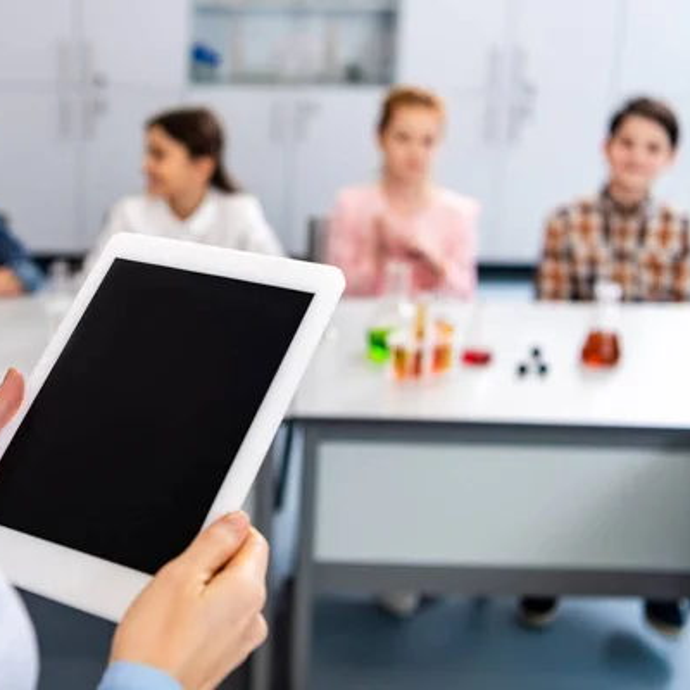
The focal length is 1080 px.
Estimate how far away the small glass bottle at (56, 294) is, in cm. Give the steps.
Edge pixels: (66, 263), (49, 336)
True span: about 16.7 cm
Apparent span = sqrt((66 - 49)^2 + (336 - 263)^2) = 75 px
Distance from the camera = focal length * true span / apparent span = 1080 * 16.7 / 75 = 240.5 cm
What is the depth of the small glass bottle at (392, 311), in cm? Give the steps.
Edge pixels: (406, 261), (376, 363)
True span: about 22.4 cm
Apparent span = sqrt((406 - 376)^2 + (363 - 261)^2) = 106 px
Distance from the camera = focal length * true span / apparent span = 1080 * 22.4 / 106 = 228.2 cm
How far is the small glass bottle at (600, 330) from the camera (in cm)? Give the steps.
Edge pixels: (612, 281), (597, 368)
True span: about 16.8 cm
Apparent span = sqrt((612 - 597)^2 + (368 - 281)^2) = 88 px
Distance from the camera = focal length * true span / apparent span = 1080 * 16.8 / 88 = 206.2 cm
